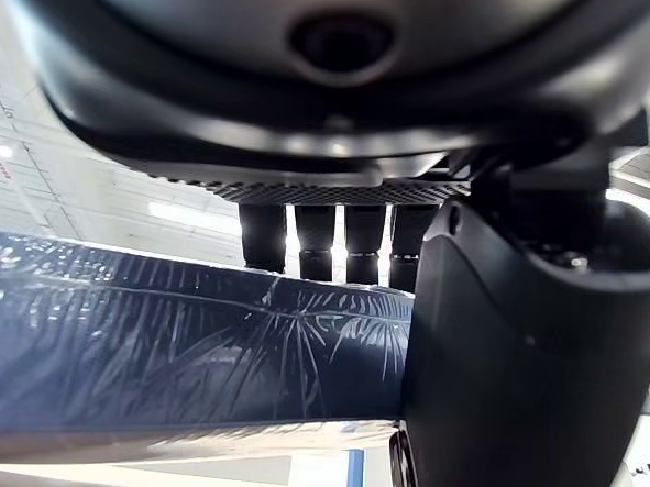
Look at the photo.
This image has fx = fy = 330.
What distance separates the spot at pixel (52,312) from the camera? (Unit: m) Return JSON. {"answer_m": 0.073}
What distance separates the spot at pixel (18,327) from the camera? (Unit: m) Return JSON. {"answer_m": 0.069}
What distance separates the wrapped cover @ (171,343) from the camera? (Unit: m) Return JSON. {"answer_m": 0.077}
What distance separates the spot at pixel (79,377) from the camera? (Unit: m) Return JSON. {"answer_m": 0.067}
What distance separates the spot at pixel (143,288) from the camera? (Unit: m) Return JSON. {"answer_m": 0.083}
What distance separates the spot at pixel (406,379) from the camera? (Unit: m) Return JSON. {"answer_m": 0.076}
Which is nearer to the camera, would you say: the spot at pixel (555,333) or the spot at pixel (51,331)? Return JSON. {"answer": "spot at pixel (555,333)"}
How much is the distance from the wrapped cover @ (171,343) to the spot at pixel (555,333)? (Unit: m) Return JSON. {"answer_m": 0.075}
